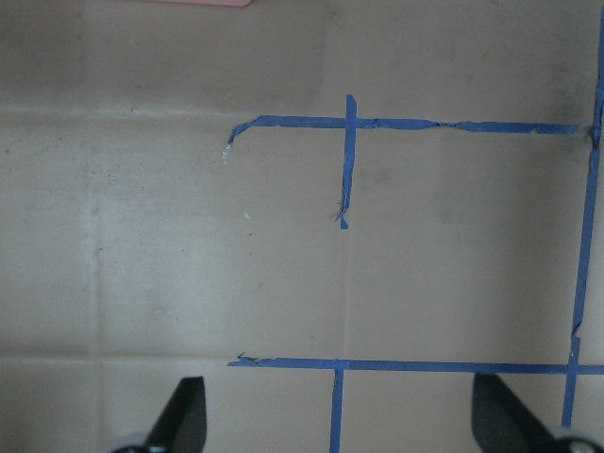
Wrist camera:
Measured in 3D, the distance from the spot at pixel (x=586, y=192) to the spot at pixel (x=262, y=103) is 0.327 m.
The spot at pixel (x=301, y=152) sits 0.422 m from the camera.
Along the camera's viewing axis, the spot at pixel (x=136, y=43) is 0.408 m out.
The distance between the camera and the spot at pixel (x=306, y=411) comes out to 0.454 m.
The distance between the camera and the spot at pixel (x=262, y=103) comes out to 0.416 m.
The real-world distance between the spot at pixel (x=136, y=43) and the spot at pixel (x=301, y=152) is approximately 0.183 m.
The spot at pixel (x=528, y=170) lies at roughly 0.426 m from the camera.
